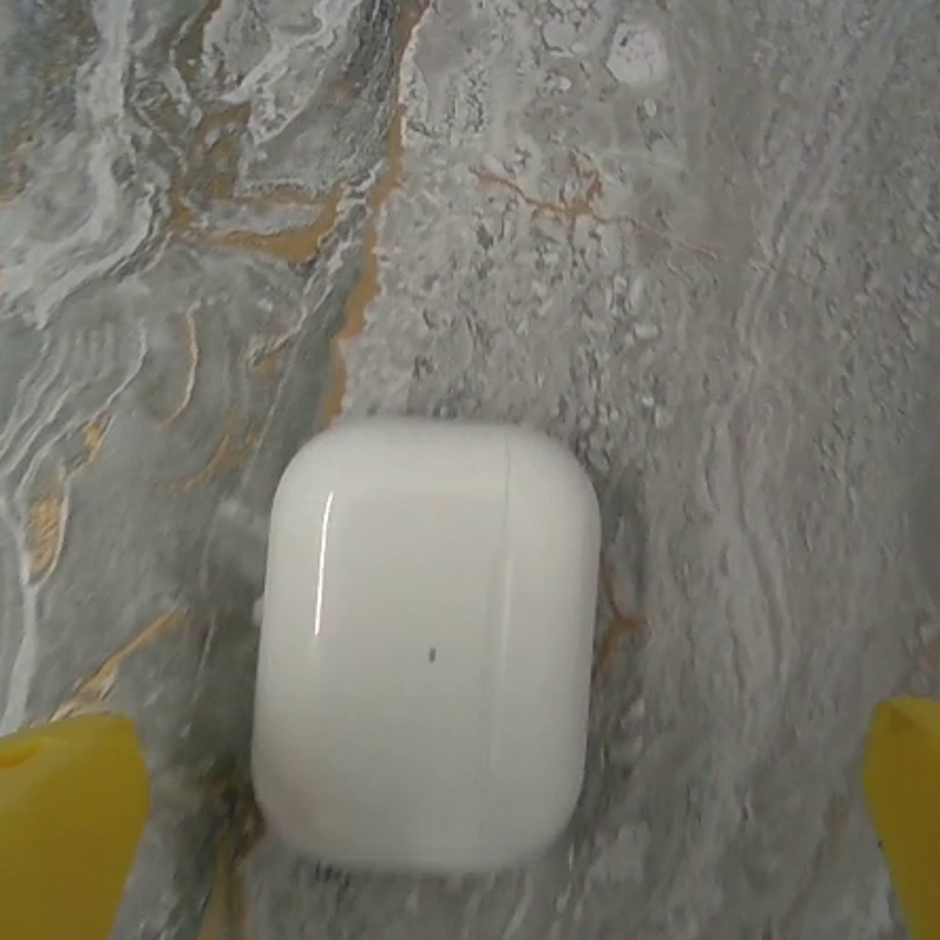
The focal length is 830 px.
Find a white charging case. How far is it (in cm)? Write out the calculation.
Pixel: (432, 559)
Edges: (411, 868), (440, 423)
Apparent size = √((440 - 411)² + (868 - 423)²) = 446 px
True size ≈ 5.8 cm
Distance from the camera = focal length · true size / apparent size = 830 · 5.8 / 446 = 10.8 cm
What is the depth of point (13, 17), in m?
0.12
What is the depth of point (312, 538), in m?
0.11
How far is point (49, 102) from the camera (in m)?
0.12
